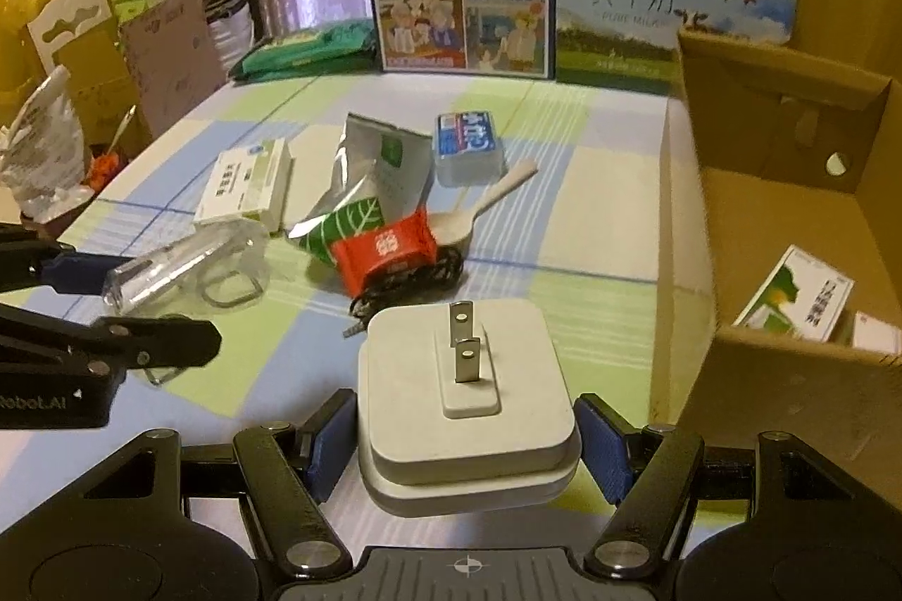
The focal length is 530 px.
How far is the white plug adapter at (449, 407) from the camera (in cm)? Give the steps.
Actual size ≈ 5.1 cm
Edge pixels: (359, 416), (569, 397)
Size in pixels = √((569 - 359)² + (416 - 397)²) = 211 px
Distance from the camera = focal length × actual size / size in pixels = 530 × 5.1 / 211 = 12.8 cm
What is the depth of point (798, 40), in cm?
56.9
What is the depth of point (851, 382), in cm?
14.3
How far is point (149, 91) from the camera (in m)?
1.060
